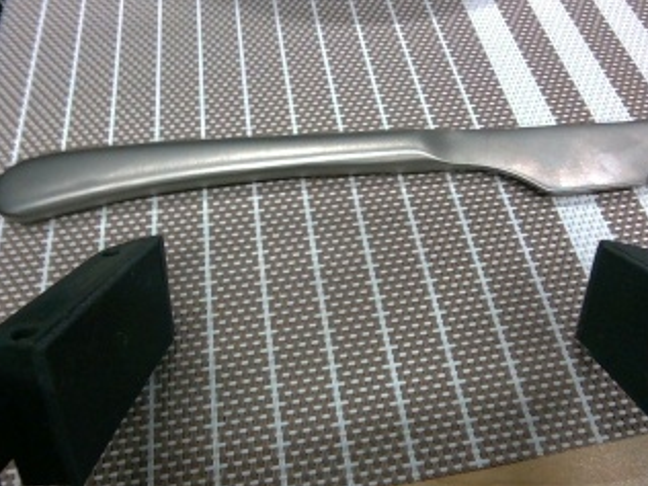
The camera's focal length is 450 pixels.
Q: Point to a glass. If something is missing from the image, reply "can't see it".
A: can't see it
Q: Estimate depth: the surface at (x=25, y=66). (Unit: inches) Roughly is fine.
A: 5 inches
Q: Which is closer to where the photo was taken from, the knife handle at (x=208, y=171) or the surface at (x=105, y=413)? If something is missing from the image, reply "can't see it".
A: the surface at (x=105, y=413)
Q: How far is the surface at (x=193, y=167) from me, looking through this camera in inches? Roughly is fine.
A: 4 inches
